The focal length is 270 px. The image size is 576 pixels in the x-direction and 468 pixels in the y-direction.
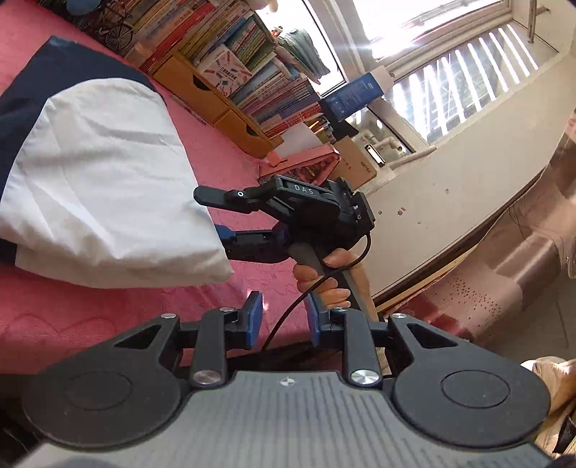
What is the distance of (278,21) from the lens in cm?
60.0

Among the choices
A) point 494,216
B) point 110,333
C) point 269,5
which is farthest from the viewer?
point 494,216

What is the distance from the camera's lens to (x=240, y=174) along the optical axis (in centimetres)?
67.0

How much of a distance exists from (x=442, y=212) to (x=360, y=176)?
1.007 feet

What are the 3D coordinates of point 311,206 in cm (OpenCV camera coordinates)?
(2.1, -2.3, 22.7)

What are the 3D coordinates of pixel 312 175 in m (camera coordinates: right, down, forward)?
(0.077, -0.177, 0.802)

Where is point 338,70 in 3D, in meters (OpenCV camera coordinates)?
(0.211, -0.672, 0.946)

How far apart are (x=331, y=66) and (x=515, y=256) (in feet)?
3.08

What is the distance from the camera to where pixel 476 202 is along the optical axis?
0.71 meters

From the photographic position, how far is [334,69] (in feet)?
3.10

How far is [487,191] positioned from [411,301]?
0.47 meters

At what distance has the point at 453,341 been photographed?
2.65 inches

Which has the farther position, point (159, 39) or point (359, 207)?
point (159, 39)

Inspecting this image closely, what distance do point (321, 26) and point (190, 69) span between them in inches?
20.28

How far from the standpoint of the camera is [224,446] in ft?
0.12

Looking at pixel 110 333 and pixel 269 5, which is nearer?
pixel 110 333

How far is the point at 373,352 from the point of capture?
6.9 centimetres

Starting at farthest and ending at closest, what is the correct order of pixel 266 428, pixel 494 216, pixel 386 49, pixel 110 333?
pixel 386 49, pixel 494 216, pixel 110 333, pixel 266 428

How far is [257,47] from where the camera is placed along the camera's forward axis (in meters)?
0.62

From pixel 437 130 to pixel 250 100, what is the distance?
2.324ft

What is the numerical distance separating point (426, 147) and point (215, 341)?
1.00m

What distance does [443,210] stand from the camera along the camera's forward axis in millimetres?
760
